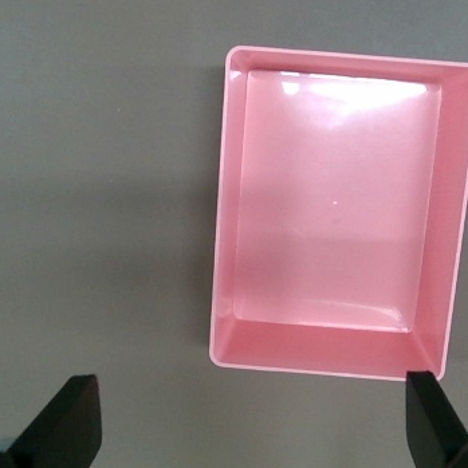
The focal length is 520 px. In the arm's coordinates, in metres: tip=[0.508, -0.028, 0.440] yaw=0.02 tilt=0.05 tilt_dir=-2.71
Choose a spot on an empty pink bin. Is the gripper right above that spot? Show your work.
Empty pink bin: pixel (331, 204)
Where the gripper would land: (291, 192)
Gap right in the image ≈ 0.047 m
Gap up in the image ≈ -0.015 m
Image right, in the arm's axes = (cos(yaw), sin(yaw)) = (cos(0.02), sin(0.02)) = (1.000, 0.020)
Image up, in the arm's axes = (-sin(yaw), cos(yaw)) = (-0.020, 1.000)
Move = gap right × image right + gap up × image up = 0.047 × (1.000, 0.020) + (-0.015) × (-0.020, 1.000) = (0.047, -0.014) m
Target = tip + move = (0.508, -0.028) + (0.047, -0.014) = (0.555, -0.042) m
Length of the move = √(0.047² + (-0.014)²) = 0.049 m
Lined up (within 0.02 m)? 0.049 ≥ 0.02, so no
